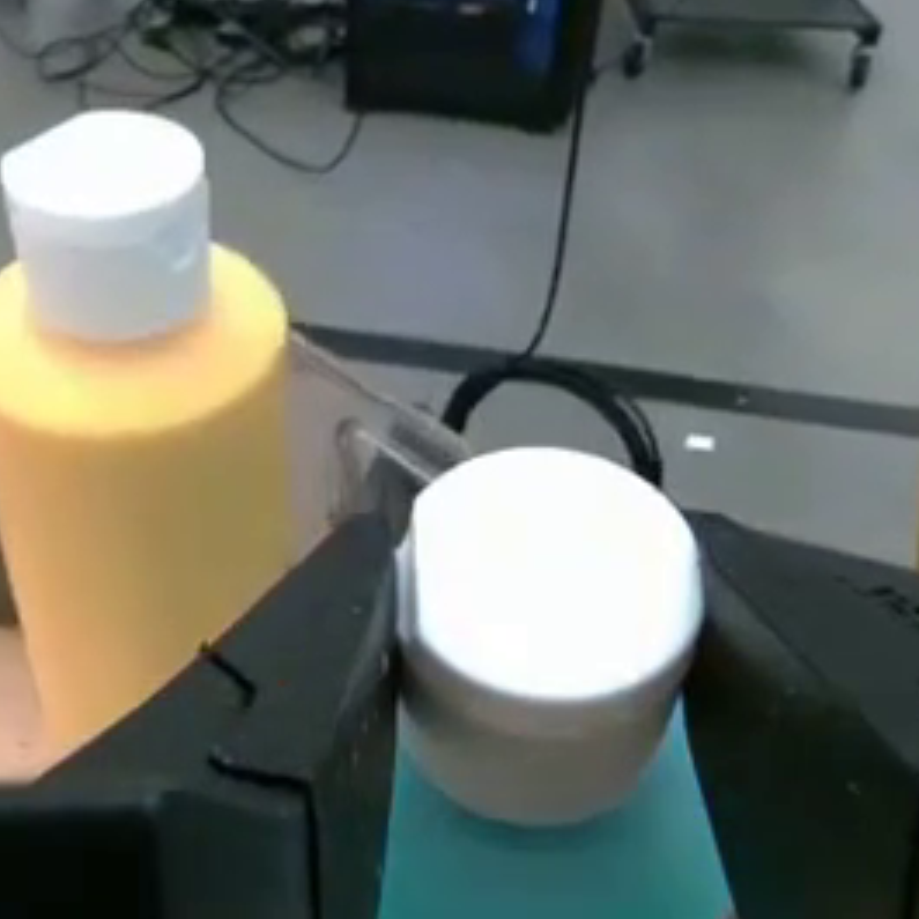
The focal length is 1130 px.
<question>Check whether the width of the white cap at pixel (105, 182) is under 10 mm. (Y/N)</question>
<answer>N</answer>
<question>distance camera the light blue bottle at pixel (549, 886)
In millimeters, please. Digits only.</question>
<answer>101</answer>
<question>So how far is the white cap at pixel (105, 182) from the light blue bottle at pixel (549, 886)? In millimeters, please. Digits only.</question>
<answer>103</answer>
